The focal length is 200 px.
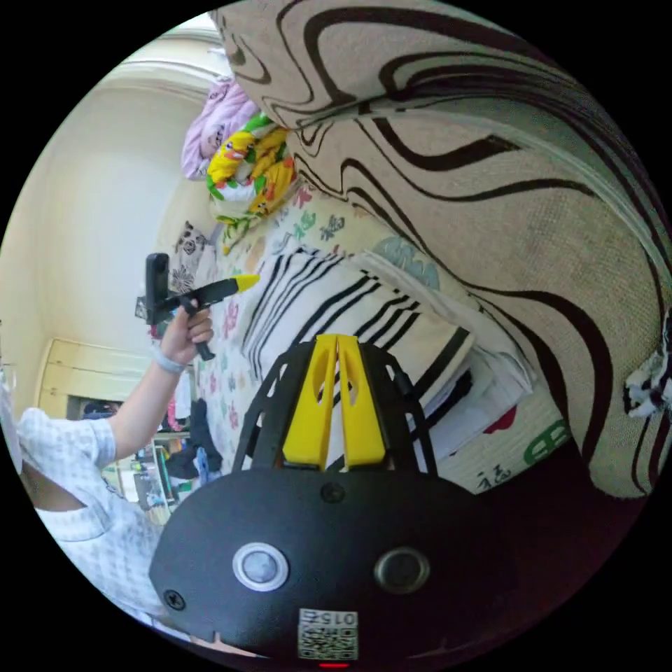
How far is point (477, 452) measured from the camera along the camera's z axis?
20.1cm

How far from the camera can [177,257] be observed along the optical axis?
4.193 ft

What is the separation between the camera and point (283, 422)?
0.228 feet

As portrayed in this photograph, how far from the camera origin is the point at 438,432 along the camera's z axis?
0.225 metres

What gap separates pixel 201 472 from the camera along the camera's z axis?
2.440 feet

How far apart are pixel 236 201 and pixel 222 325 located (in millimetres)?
560

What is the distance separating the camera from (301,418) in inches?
2.83

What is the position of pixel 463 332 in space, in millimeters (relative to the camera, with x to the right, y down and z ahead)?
(129, -11, 182)

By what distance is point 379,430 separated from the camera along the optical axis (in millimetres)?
68

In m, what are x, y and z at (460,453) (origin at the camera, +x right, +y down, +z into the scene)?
(0.164, 0.147, 0.213)

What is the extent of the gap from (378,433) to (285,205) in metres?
0.825

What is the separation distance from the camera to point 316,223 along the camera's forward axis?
19.01 inches

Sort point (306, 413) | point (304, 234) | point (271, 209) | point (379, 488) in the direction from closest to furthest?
point (379, 488), point (306, 413), point (304, 234), point (271, 209)

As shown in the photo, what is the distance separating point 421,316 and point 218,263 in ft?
4.787

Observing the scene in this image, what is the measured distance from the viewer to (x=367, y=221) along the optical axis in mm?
368

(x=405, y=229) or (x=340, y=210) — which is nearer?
(x=405, y=229)

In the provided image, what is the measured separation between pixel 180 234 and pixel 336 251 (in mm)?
1710

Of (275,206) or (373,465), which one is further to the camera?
(275,206)

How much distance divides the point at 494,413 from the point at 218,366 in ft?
3.251

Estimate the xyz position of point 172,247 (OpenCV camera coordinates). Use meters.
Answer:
(-1.528, -0.880, 1.314)

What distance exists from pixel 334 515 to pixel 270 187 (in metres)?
0.812

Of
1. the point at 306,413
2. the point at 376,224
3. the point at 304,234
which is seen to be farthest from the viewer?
the point at 304,234

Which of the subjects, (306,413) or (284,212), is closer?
(306,413)
